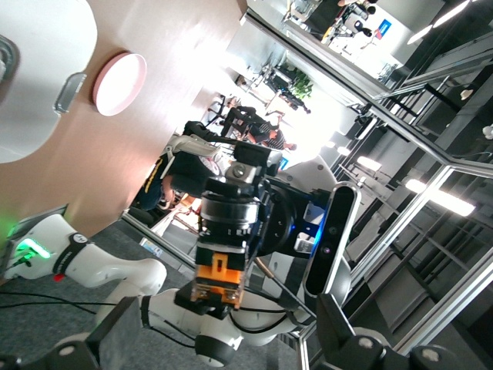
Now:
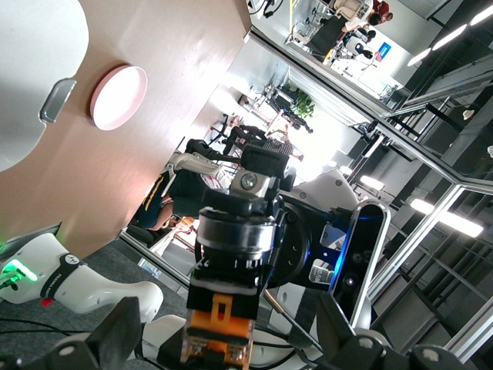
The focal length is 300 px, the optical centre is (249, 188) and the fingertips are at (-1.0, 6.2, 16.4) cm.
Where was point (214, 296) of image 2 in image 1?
[214, 254]
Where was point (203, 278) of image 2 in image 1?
[206, 242]
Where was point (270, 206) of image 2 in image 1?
[256, 190]
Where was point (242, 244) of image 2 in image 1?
[234, 218]
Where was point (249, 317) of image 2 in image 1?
[239, 269]
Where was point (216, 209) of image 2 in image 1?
[214, 192]
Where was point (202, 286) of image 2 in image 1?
[205, 247]
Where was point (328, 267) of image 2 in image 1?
[311, 239]
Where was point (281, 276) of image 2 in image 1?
[269, 246]
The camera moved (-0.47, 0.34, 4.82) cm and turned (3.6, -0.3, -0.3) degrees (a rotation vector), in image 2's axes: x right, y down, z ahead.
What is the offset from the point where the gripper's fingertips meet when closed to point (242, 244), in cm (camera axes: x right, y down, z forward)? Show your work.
Same point in image 1: (234, 218)
Lens distortion: small
Corrected for the turn = (234, 218) rotated by (-3.6, 0.3, 0.3) degrees = (235, 237)
Shift in x = 235 - 242 = -7 px, too small to triangulate
Estimated depth ≈ 17.4 cm
Right of the camera = (x - centre x) · depth / focal length = (242 - 249) · 17.4 / 300 = -0.4 cm
Down from the camera = (y - centre y) · depth / focal length = (244 - 188) · 17.4 / 300 = 3.2 cm
From the fingertips = (right, down, depth) - fingertips = (-0.4, 3.2, 17.4) - (-1.0, 6.2, 16.4) = (0.6, -3.0, 1.0) cm
Is that point where the fingertips would close? no
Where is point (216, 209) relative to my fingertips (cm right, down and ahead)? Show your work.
Same point in image 1: (214, 192)
Lens distortion: small
Corrected for the turn = (214, 192) rotated by (-3.6, 0.3, 0.3) degrees = (215, 211)
Shift in y = 211 - 209 = 2 px, too small to triangulate
Estimated depth ≈ 18.3 cm
Right of the camera = (x - centre x) · depth / focal length = (216 - 249) · 18.3 / 300 = -2.0 cm
Down from the camera = (y - centre y) · depth / focal length = (209 - 188) · 18.3 / 300 = 1.3 cm
From the fingertips = (right, down, depth) - fingertips = (-2.0, 1.3, 18.3) - (-1.0, 6.2, 16.4) = (-1.0, -4.9, 1.9) cm
Is that point where the fingertips would close? no
